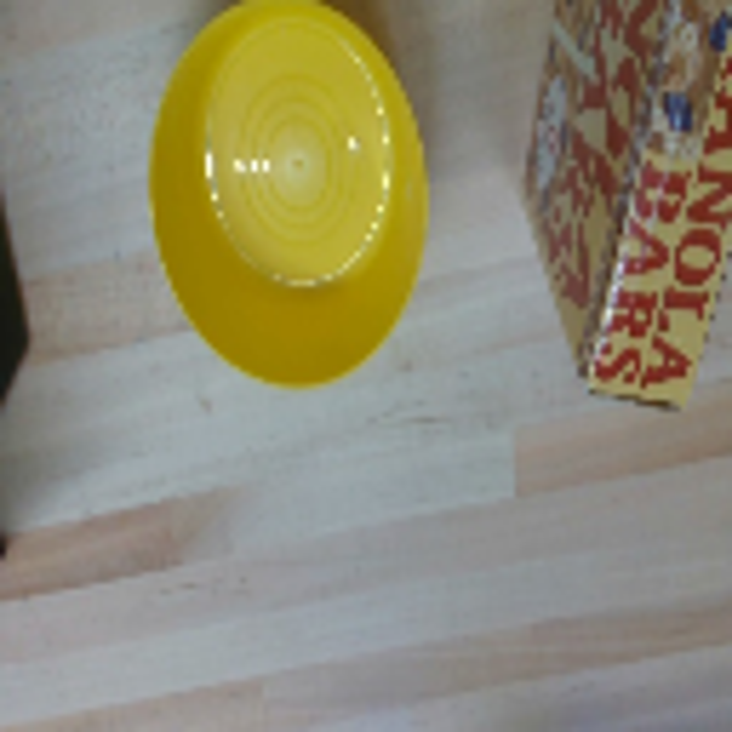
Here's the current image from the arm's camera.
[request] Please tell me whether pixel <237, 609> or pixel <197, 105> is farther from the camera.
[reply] Pixel <237, 609>.
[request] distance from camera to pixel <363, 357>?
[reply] ~33.1cm.
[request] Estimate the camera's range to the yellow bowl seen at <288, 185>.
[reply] ~35.5cm.
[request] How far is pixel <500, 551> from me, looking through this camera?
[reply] ~41.6cm.
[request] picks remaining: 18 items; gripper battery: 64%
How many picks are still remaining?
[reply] 18 items
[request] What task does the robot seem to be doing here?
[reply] Probably picking up or sorting tabletop items
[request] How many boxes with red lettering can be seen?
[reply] There is one box with red lettering.
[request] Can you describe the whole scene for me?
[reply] A plain bowl-like yellow dish and a box of granola bars sit on a light wooden surface made of strips. The box is cut off by the right side of the view, and something dark shows at the left edge. The lower part of the surface is clear.
